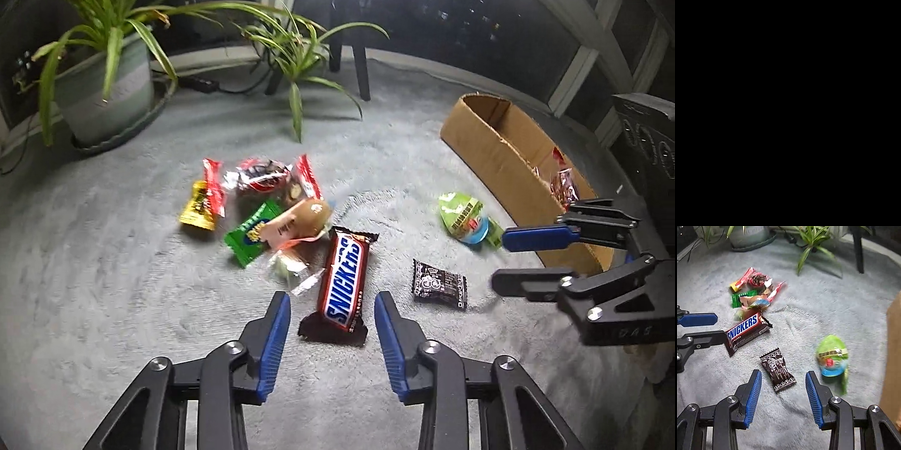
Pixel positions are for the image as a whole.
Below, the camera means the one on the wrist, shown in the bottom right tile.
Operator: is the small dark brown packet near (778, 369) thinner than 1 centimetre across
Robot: no
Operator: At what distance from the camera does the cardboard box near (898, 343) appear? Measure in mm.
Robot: Close to 115 millimetres.
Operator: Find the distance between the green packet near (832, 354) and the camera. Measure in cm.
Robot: About 14.9 centimetres.
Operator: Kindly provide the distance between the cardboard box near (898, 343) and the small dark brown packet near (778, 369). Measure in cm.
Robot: They're about 15.2 centimetres apart.
